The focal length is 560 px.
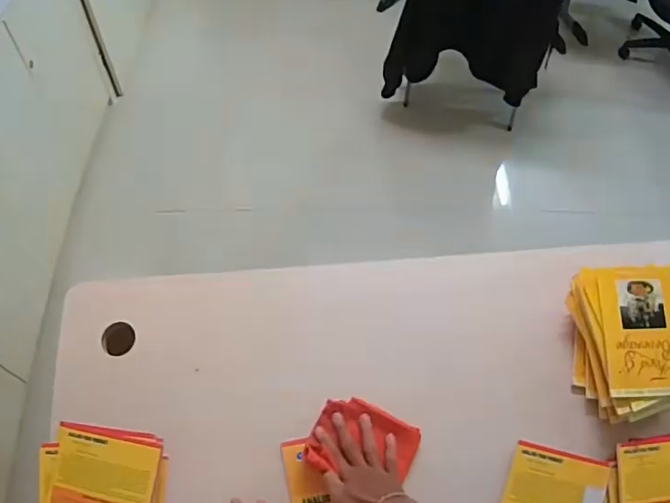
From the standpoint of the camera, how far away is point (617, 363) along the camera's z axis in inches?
29.98

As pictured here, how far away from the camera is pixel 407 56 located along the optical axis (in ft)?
6.387

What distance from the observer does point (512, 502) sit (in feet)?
2.372

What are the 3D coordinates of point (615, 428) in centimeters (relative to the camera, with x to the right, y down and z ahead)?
(45.5, 28.0, 77.8)

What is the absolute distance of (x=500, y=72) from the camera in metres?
1.929

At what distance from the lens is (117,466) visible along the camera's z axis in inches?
27.36

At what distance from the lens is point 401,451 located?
0.752 metres

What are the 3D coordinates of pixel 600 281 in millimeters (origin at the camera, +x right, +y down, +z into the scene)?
(432, 47, 829)

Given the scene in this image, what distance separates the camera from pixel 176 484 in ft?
2.462

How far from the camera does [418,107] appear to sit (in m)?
2.182

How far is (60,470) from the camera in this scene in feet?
2.256

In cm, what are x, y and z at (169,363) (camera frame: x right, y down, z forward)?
(-25.9, 17.7, 83.3)
